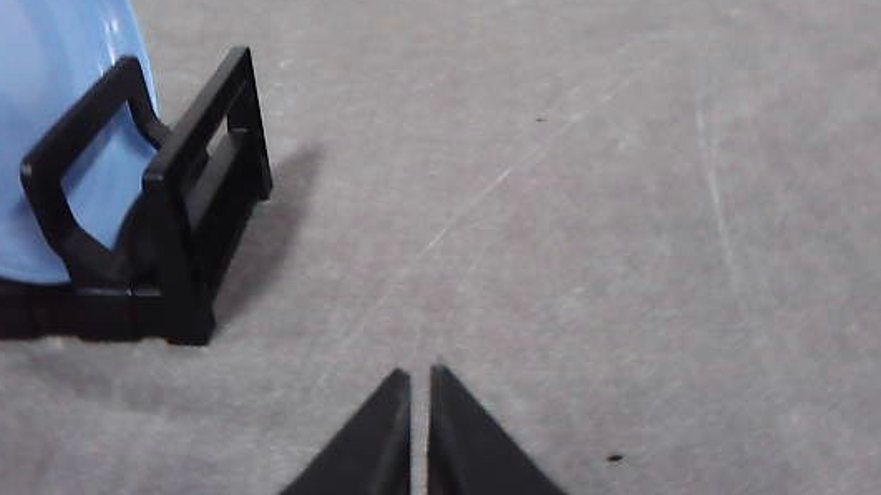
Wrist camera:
**Should the gripper go up or down in the onboard camera view so it's aimed squarely at the blue plate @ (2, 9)? Reply in plain English.**
Head up to aim at the blue plate.

**Is the gripper going to be short of the blue plate even after moving 5 inches in the direction it points? Write 1 for yes and 0 for no.**
1

**Relative to where the hand is now, is the blue plate left or right? Reply in plain English.**
It's left for the blue plate.

